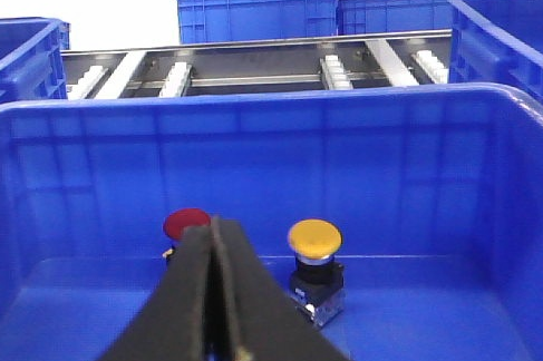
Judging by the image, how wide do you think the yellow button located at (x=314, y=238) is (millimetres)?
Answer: 38 mm, roughly.
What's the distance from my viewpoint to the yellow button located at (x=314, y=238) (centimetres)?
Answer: 40.4 cm.
